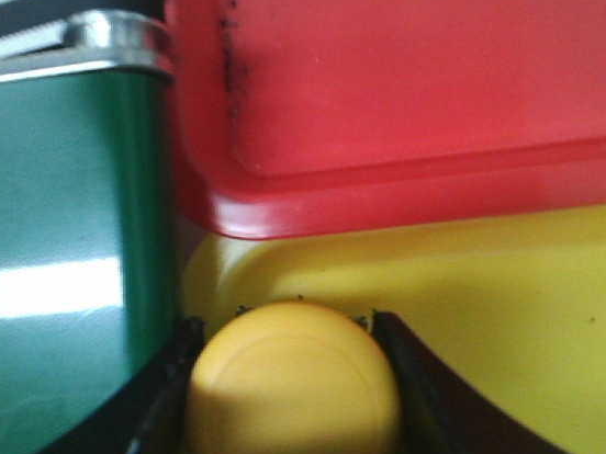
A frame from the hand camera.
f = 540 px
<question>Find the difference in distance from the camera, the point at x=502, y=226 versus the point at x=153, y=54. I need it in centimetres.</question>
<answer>4.3</answer>
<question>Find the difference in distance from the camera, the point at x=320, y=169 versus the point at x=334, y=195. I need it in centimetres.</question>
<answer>3.0</answer>
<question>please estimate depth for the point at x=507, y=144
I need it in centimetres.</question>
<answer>18.9</answer>
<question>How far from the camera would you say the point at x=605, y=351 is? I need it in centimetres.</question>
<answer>18.4</answer>
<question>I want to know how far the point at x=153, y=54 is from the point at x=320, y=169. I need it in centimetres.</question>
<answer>7.6</answer>
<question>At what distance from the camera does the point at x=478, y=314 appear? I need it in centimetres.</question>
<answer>18.6</answer>
